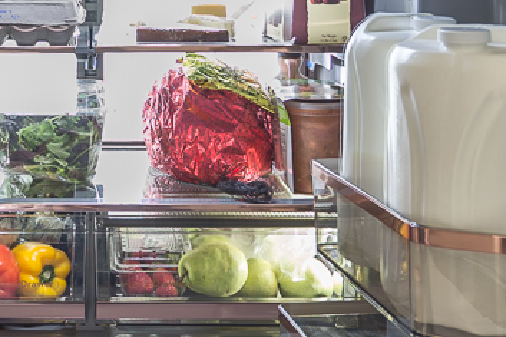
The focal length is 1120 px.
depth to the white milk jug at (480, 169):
3.2 feet
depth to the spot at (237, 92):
4.8 feet
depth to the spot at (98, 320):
4.6 feet
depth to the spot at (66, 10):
4.8 feet
